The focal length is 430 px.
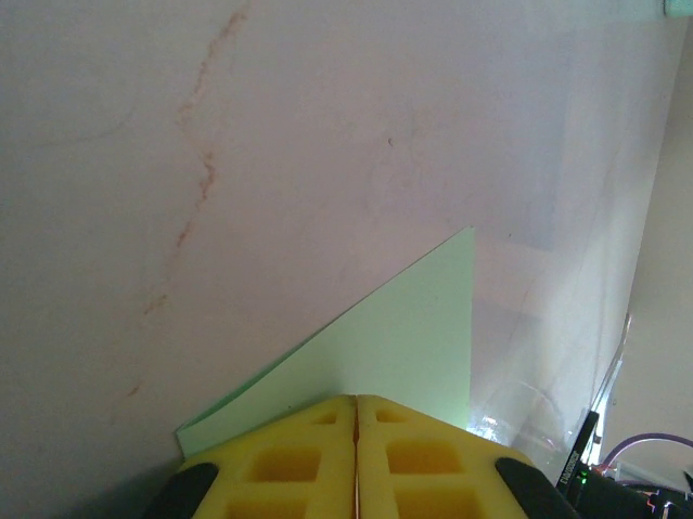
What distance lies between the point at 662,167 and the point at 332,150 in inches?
23.90

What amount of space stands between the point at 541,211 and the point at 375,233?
11.7cm

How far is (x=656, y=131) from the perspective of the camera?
0.413 meters

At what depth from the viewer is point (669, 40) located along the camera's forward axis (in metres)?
0.353

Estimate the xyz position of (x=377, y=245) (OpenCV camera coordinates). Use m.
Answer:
(0.007, -0.003, 0.093)

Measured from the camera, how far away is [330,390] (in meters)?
0.091

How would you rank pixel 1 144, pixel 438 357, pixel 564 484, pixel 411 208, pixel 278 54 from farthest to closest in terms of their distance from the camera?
pixel 564 484 > pixel 438 357 > pixel 411 208 > pixel 278 54 > pixel 1 144

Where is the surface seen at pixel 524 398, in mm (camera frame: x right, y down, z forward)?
(95, 74, 226)

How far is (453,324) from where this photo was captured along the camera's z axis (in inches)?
5.25

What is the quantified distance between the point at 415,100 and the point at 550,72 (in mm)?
90

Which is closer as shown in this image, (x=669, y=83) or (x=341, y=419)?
(x=341, y=419)

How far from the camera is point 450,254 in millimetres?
121

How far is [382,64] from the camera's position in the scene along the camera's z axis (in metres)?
0.081

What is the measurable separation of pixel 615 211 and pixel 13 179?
1.223 feet

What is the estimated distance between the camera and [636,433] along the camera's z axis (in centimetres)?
68.3

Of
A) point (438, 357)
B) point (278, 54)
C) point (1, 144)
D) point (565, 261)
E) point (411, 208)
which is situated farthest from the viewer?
point (565, 261)

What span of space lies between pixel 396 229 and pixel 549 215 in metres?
0.122

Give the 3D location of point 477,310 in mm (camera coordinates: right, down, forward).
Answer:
(45, 17, 146)

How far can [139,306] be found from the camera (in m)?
0.055

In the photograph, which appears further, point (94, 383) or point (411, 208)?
point (411, 208)

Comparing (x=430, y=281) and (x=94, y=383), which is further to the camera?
(x=430, y=281)

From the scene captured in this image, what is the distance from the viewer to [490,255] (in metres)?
0.145

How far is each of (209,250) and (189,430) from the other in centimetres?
2.8
